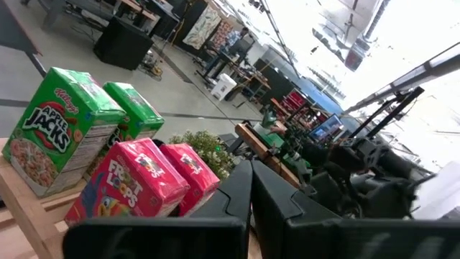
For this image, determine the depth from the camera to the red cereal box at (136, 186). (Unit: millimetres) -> ~205 millimetres
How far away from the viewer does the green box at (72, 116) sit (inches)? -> ~9.0 inches
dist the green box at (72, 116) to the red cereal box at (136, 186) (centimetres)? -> ~9.9 centimetres
